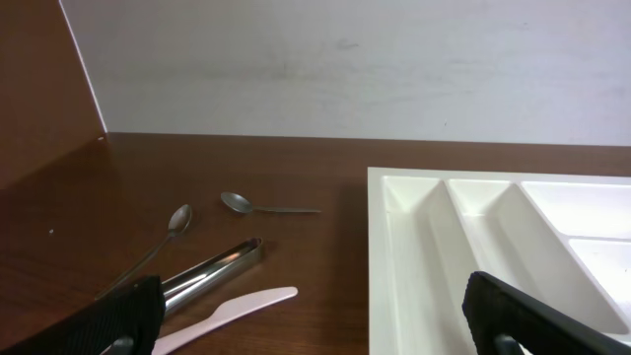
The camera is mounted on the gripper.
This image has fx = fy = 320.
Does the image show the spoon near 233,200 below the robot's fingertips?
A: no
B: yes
A: no
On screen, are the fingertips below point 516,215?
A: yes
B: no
A: yes
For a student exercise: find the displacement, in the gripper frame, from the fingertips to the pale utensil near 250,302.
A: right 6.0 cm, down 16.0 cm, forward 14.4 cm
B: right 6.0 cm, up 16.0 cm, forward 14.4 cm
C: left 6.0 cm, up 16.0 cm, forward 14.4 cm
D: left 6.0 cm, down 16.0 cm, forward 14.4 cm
D: left 6.0 cm, down 16.0 cm, forward 14.4 cm
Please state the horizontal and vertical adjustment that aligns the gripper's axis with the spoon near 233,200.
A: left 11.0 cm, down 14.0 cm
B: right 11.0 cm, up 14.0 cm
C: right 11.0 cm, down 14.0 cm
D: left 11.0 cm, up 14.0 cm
A: left 11.0 cm, down 14.0 cm
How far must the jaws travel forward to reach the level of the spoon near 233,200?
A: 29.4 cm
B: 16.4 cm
A: 29.4 cm
